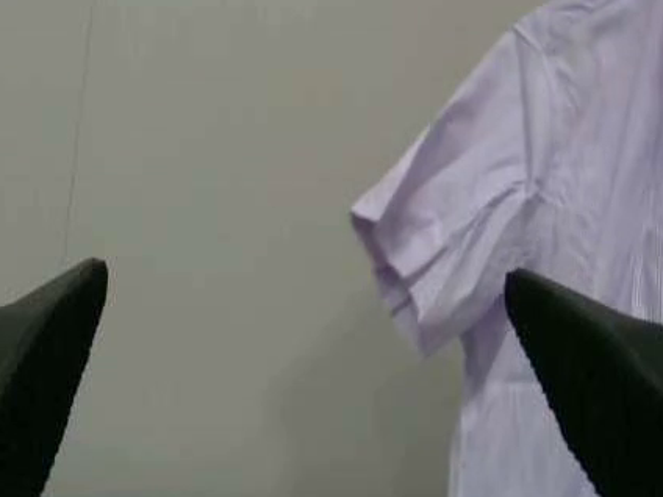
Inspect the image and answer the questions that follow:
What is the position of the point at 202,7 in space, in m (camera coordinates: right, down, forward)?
(-0.146, -0.203, 0.564)

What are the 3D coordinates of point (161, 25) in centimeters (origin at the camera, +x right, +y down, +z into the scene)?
(-18.6, -18.3, 54.2)

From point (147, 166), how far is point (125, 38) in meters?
0.10

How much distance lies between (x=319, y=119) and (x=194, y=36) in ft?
0.55

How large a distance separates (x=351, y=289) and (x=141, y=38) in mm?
334

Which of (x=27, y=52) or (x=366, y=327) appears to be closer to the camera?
(x=27, y=52)

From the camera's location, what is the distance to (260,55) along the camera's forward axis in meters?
0.60

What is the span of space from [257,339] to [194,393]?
8.9 cm

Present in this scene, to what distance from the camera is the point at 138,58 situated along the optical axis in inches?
20.89

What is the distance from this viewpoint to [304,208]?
0.63 m

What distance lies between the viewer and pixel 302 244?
625mm

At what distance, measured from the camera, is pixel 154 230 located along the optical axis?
1.797ft

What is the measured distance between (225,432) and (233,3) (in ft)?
1.24

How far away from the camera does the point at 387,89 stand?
2.250 ft

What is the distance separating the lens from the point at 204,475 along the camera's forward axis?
0.59 m

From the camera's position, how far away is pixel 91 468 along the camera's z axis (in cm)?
52.7

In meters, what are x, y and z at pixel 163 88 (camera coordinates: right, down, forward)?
(-0.186, -0.133, 0.545)

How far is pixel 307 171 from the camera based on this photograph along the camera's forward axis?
2.060 feet

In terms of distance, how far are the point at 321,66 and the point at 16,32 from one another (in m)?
0.34
